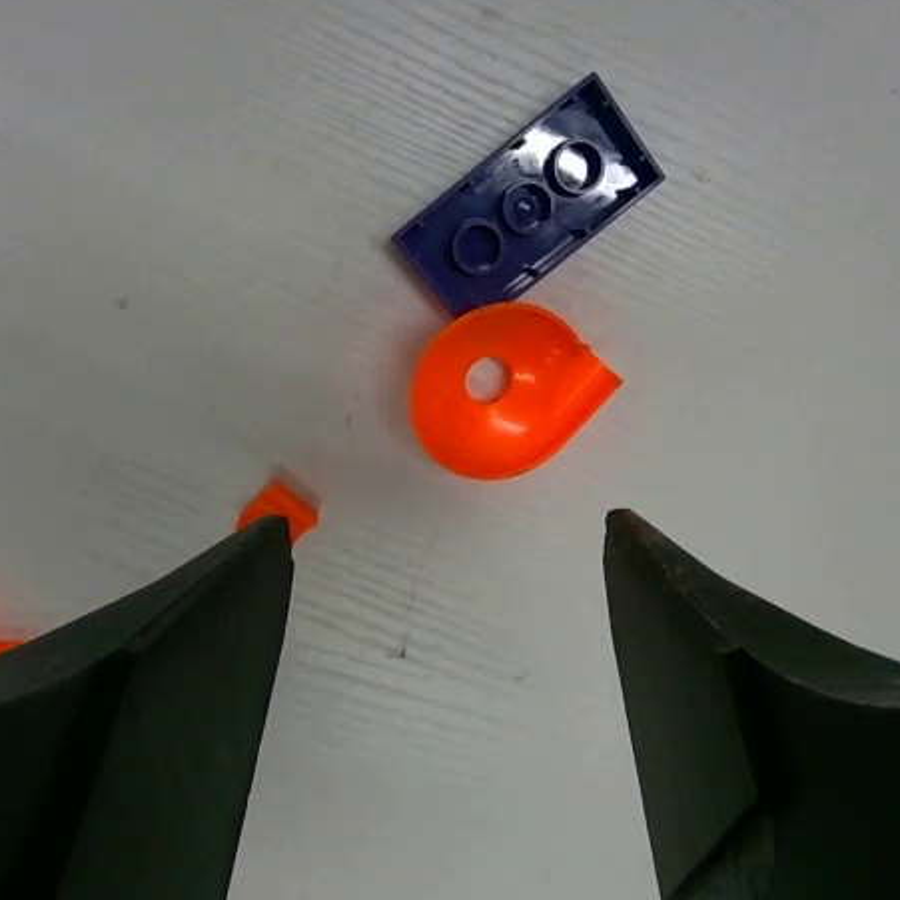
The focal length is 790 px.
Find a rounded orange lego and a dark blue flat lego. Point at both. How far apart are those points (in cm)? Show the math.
Rounded orange lego: at (507, 388), depth ≈ 20.1 cm
Dark blue flat lego: at (525, 196), depth ≈ 19.6 cm
Difference in the image plane ≈ 4.8 cm
Depth difference = 20.1 − 19.6 = 0.5 cm
Total distance = √(difference in the image plane² + depth difference²) = √(4.8² + 0.5²) = 4.8 cm
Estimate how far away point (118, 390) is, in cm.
20.3
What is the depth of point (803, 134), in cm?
21.1
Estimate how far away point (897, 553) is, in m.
0.249
